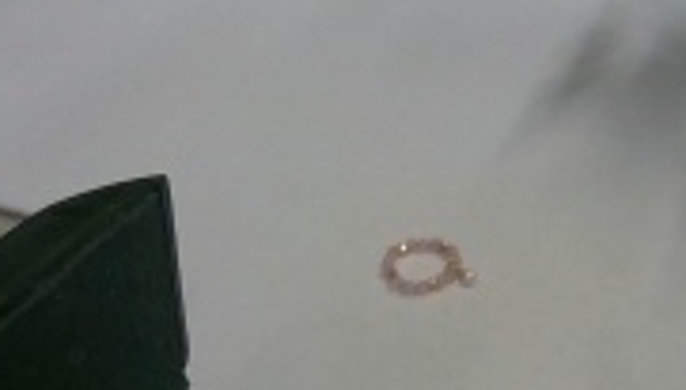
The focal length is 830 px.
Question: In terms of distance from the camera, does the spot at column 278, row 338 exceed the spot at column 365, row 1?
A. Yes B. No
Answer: B

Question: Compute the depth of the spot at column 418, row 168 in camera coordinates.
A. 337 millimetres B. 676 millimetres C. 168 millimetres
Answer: A

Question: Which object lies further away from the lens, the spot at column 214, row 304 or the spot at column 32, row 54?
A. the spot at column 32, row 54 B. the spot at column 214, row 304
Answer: A

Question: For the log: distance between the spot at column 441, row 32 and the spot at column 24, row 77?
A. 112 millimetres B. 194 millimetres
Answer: B

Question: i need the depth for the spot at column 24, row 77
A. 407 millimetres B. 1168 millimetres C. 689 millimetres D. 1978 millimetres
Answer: A

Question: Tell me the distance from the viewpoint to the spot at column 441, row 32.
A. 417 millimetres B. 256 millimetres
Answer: A

